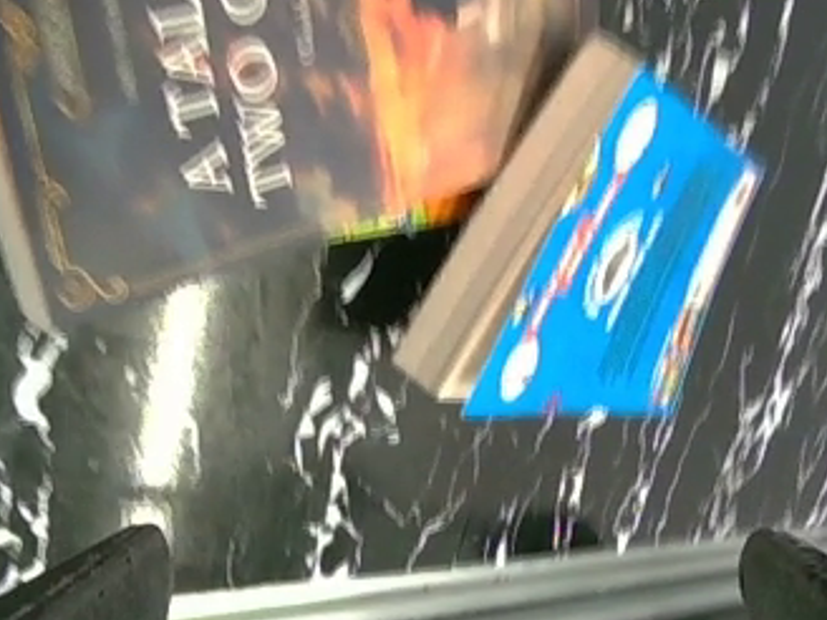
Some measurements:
If you pan a magnifier downward starting at the photo's top edge, which of the blue book near (603, 303) or the dark book near (238, 28) does it pass over first?
Answer: the dark book
Which side should I shove the dark book near (238, 28) from, left or right, so it slides out of the frame across the closer side edge?
Answer: right
If this camera image were flipped horizontally twice, which side of the dark book near (238, 28) would the blue book near (603, 303) be on: left or right?
Answer: right
If this photo were converted to a disparity image with closer points shown lighter, which would be darker, the blue book near (603, 303) or the dark book near (238, 28)?
Answer: the blue book
Would a student be correct in claiming the camera is closer to the blue book near (603, 303) than to the dark book near (238, 28)?
Answer: no
